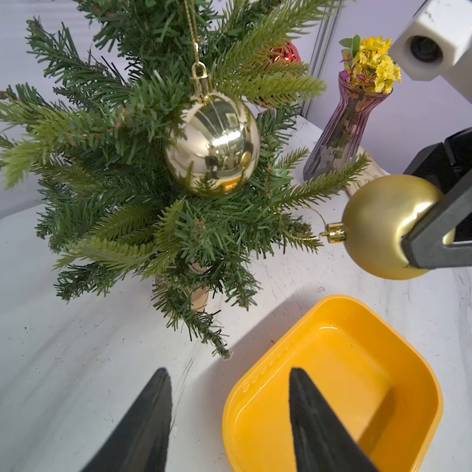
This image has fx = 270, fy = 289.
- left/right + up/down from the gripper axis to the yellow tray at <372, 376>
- Right by 0.191 meters and down by 0.244 meters
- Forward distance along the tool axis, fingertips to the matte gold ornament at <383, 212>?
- Approx. 0.069 meters
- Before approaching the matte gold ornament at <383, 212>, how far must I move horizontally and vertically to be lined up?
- Right by 0.079 meters and up by 0.033 meters
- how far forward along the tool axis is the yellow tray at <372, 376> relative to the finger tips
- Approx. 0.180 meters
